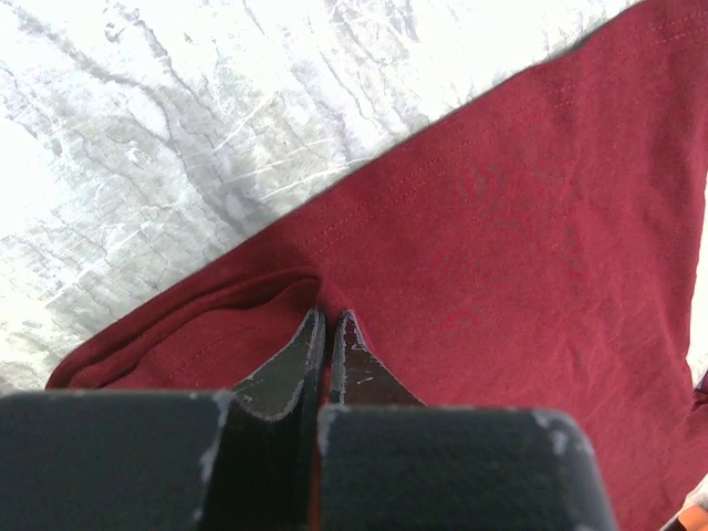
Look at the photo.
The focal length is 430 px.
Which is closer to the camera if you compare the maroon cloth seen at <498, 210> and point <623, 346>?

Closer: the maroon cloth seen at <498, 210>

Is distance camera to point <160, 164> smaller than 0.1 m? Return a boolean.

False

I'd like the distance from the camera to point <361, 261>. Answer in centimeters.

18.2 cm, roughly.

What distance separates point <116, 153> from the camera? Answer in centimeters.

13.1 cm from the camera.

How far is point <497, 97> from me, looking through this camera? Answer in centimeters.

17.8 cm from the camera.

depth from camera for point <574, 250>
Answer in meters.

About 0.237 m.

